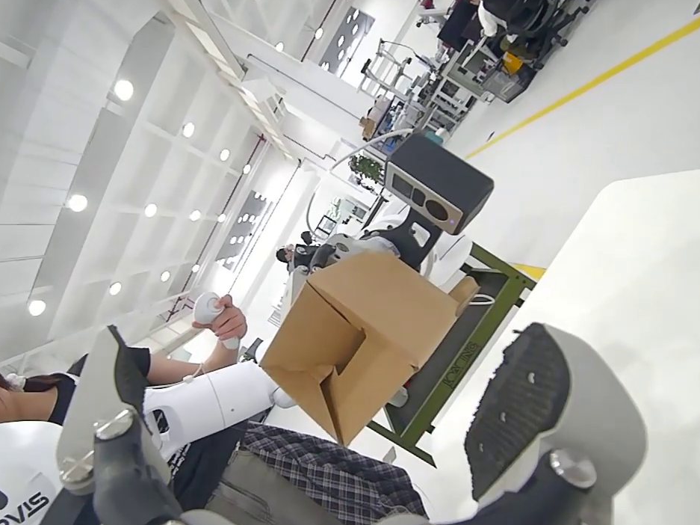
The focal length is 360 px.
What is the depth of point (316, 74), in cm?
504.0
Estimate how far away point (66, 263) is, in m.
4.48
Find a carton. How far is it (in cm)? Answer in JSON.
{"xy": [366, 321], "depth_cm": 19.1}
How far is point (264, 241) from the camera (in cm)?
636.3
